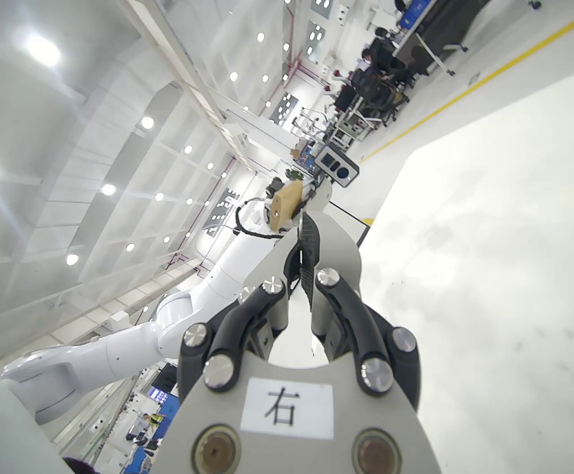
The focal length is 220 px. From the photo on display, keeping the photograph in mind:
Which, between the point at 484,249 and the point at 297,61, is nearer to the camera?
the point at 484,249

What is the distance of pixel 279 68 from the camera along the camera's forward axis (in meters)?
5.810

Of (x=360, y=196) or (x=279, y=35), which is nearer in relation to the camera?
(x=360, y=196)

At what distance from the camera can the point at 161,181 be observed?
449.0 centimetres

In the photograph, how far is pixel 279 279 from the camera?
0.088 metres

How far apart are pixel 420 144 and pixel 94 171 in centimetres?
444.2

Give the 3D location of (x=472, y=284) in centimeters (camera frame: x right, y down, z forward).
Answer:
(21.2, 6.7, 23.5)

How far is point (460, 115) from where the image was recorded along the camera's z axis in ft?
5.600

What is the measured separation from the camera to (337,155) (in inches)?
11.87

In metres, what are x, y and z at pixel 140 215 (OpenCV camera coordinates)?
(-3.094, -0.224, 4.378)

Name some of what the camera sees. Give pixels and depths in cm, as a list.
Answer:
- padlock (285, 204): 18.7 cm

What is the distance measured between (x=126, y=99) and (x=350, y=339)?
4.316 m

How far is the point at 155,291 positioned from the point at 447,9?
274.43 inches

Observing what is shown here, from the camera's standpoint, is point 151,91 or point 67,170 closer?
point 67,170

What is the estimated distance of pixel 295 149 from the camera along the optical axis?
4976 mm

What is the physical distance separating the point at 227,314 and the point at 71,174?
4.204 metres

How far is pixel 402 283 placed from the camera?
350 mm

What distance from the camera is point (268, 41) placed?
499.6 cm
